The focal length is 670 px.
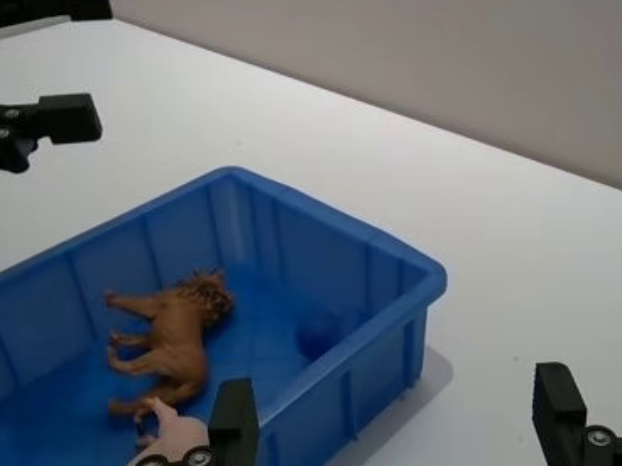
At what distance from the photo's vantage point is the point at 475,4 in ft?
1.805

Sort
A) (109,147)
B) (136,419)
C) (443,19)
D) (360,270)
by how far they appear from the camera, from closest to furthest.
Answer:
(136,419) < (360,270) < (443,19) < (109,147)

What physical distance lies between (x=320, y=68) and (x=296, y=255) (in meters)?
0.358

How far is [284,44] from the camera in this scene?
0.741 m

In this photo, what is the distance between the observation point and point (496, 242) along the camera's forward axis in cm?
47.4

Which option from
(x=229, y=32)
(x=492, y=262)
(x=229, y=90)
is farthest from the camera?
(x=229, y=32)

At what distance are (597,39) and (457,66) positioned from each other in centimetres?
13.6

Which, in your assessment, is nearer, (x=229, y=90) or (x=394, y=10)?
(x=394, y=10)

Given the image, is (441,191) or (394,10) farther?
(394,10)

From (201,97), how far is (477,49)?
29.5 centimetres

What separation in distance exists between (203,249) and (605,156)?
0.332 m

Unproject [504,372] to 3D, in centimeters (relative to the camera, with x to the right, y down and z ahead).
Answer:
(11.1, 8.0, 37.4)

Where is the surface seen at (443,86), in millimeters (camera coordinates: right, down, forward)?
(125, -137, 614)

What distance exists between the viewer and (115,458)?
34.3cm

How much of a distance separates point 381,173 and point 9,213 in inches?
11.70

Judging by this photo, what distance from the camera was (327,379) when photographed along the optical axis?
0.946 ft

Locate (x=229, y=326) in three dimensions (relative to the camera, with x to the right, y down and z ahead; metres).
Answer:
(-0.049, 0.057, 0.414)

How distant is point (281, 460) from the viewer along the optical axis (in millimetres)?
297

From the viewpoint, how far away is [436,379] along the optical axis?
0.373 metres

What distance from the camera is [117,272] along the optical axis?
0.399m

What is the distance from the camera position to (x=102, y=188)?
0.566m

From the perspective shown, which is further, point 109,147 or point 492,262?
point 109,147

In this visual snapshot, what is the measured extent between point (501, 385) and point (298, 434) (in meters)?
0.130
